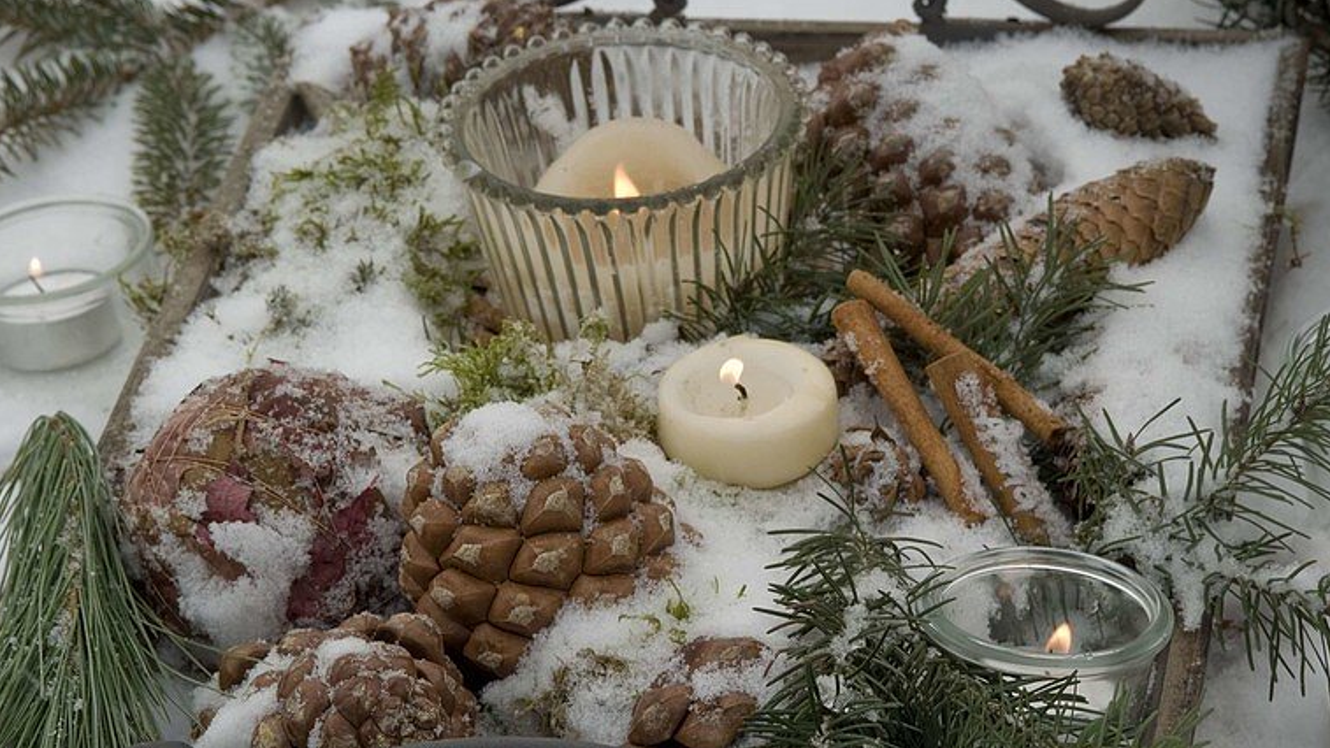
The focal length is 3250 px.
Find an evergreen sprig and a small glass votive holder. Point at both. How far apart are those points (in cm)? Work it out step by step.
Evergreen sprig: at (893, 738), depth: about 90.5 cm
Small glass votive holder: at (610, 209), depth: about 104.7 cm
Difference in the image plane: about 18.2 cm
Depth difference = 104.7 - 90.5 = 14.2 cm
Straight-line distance = sqrt(difference in the image plane^2 + depth difference^2) = sqrt(18.2^2 + 14.2^2) = 23.1 cm
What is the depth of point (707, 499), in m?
1.00
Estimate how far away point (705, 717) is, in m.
0.91
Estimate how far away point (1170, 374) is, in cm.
103.9
